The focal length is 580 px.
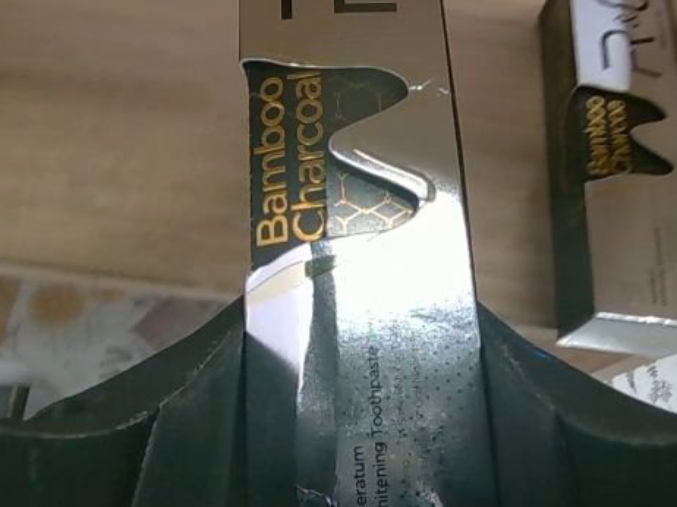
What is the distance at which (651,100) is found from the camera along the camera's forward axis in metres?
0.229

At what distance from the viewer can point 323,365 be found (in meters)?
0.110

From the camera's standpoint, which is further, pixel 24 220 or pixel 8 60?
pixel 8 60

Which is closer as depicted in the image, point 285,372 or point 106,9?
point 285,372

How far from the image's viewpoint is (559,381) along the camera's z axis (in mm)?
86

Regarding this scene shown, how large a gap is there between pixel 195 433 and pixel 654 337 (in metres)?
0.180

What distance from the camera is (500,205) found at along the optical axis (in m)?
0.254

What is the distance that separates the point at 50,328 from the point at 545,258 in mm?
360

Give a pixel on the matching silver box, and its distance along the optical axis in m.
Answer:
(632, 172), 0.217 m

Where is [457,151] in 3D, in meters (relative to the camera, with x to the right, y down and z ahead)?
(0.026, -0.022, 0.122)

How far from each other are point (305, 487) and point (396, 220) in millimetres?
54

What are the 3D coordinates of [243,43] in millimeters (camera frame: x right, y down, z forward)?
(-22, -48, 131)

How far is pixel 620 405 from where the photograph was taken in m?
0.076

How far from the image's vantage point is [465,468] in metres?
0.105

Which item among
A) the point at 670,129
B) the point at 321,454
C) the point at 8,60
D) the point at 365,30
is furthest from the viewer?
the point at 8,60

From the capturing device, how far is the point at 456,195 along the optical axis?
119 mm

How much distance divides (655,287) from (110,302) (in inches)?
14.87

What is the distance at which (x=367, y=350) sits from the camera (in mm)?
111

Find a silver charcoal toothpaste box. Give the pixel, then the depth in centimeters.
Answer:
(352, 243), 11.7 centimeters
